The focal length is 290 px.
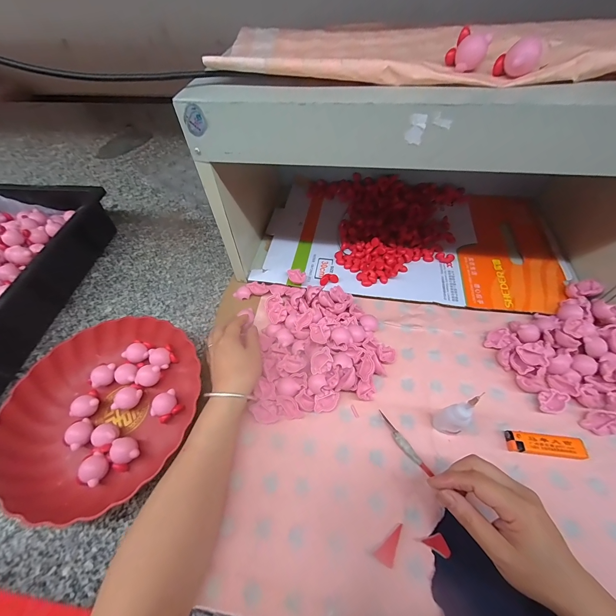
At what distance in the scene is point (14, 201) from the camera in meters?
0.569

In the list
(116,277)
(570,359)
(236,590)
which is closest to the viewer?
(236,590)

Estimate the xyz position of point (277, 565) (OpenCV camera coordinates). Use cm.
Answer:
(-3.1, 26.5, 29.5)

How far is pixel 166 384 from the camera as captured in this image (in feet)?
1.346

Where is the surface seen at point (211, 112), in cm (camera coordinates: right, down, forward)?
(-9.8, -19.9, 29.1)

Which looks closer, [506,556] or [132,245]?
[506,556]

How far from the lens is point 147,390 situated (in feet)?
1.325

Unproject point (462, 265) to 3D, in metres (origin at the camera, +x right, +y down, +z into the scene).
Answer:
(0.267, -0.073, 0.496)

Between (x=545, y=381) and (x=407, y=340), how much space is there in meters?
0.181

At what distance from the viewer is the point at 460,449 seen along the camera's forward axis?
13.49 inches

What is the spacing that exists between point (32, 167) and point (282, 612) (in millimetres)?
1097

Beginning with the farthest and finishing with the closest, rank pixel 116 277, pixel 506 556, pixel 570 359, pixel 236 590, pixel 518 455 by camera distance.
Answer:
pixel 116 277, pixel 570 359, pixel 518 455, pixel 236 590, pixel 506 556

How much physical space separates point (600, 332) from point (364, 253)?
1.147ft

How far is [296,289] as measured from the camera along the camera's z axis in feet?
1.549

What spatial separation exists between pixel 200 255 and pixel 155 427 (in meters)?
0.318

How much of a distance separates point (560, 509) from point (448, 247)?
385 mm

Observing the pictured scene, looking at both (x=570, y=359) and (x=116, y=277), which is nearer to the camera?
(x=570, y=359)

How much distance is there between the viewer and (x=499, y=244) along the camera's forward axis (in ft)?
1.711

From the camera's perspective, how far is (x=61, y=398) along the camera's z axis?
40.2 centimetres

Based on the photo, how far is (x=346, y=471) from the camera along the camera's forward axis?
0.335 meters

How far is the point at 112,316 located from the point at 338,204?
0.478 metres

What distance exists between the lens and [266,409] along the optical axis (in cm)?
36.9

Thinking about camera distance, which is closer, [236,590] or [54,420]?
[236,590]
